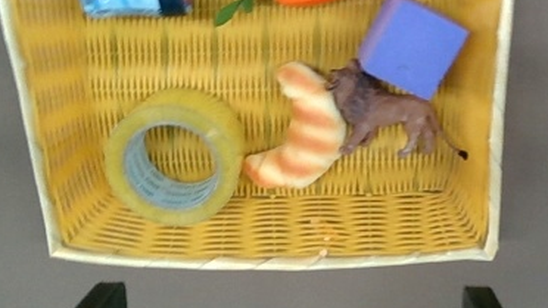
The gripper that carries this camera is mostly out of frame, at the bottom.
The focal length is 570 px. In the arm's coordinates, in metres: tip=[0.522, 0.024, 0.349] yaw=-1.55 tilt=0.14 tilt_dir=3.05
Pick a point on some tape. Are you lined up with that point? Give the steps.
Tape: at (168, 201)
Spot straight below the gripper: (327, 58)
Offset right in the image ≈ -0.141 m
Offset up in the image ≈ -0.119 m
Image right, in the arm's axes = (cos(yaw), sin(yaw)) = (cos(-1.55), sin(-1.55)) = (0.021, -1.000)
Image up, in the arm's axes = (-sin(yaw), cos(yaw)) = (1.000, 0.021)
Move = offset right × image right + offset up × image up = -0.141 × (0.021, -1.000) + (-0.119) × (1.000, 0.021) = (-0.122, 0.139) m
Goal = tip + move = (0.522, 0.024) + (-0.122, 0.139) = (0.400, 0.163) m
Distance to move = √((-0.122)² + 0.139²) = 0.185 m
Lined up (within 0.02 m)? 0.185 ≥ 0.02, so no
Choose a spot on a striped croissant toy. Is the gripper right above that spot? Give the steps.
Striped croissant toy: at (310, 149)
Spot straight below the gripper: (327, 58)
Offset right in the image ≈ -0.016 m
Offset up in the image ≈ -0.074 m
Image right, in the arm's axes = (cos(yaw), sin(yaw)) = (cos(-1.55), sin(-1.55)) = (0.021, -1.000)
Image up, in the arm's axes = (-sin(yaw), cos(yaw)) = (1.000, 0.021)
Move = offset right × image right + offset up × image up = -0.016 × (0.021, -1.000) + (-0.074) × (1.000, 0.021) = (-0.074, 0.014) m
Goal = tip + move = (0.522, 0.024) + (-0.074, 0.014) = (0.448, 0.038) m
Distance to move = √((-0.074)² + 0.014²) = 0.075 m
Lined up (within 0.02 m)? 0.075 ≥ 0.02, so no
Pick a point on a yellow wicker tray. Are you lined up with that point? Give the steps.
Yellow wicker tray: at (382, 208)
Spot straight below the gripper: (327, 58)
Offset right in the image ≈ 0.047 m
Offset up in the image ≈ -0.138 m
Image right, in the arm's axes = (cos(yaw), sin(yaw)) = (cos(-1.55), sin(-1.55)) = (0.021, -1.000)
Image up, in the arm's axes = (-sin(yaw), cos(yaw)) = (1.000, 0.021)
Move = offset right × image right + offset up × image up = 0.047 × (0.021, -1.000) + (-0.138) × (1.000, 0.021) = (-0.137, -0.050) m
Goal = tip + move = (0.522, 0.024) + (-0.137, -0.050) = (0.385, -0.026) m
Distance to move = √((-0.137)² + (-0.050)²) = 0.146 m
Lined up (within 0.02 m)? 0.146 ≥ 0.02, so no
